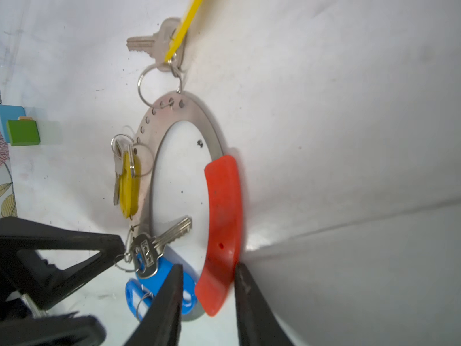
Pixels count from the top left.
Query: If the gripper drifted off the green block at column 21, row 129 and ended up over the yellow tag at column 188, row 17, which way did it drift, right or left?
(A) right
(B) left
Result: (A)
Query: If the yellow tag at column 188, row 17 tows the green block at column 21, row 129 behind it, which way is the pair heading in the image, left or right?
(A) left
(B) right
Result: (B)
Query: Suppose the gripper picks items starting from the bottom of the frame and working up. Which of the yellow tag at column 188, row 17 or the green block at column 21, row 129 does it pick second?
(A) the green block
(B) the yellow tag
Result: (B)
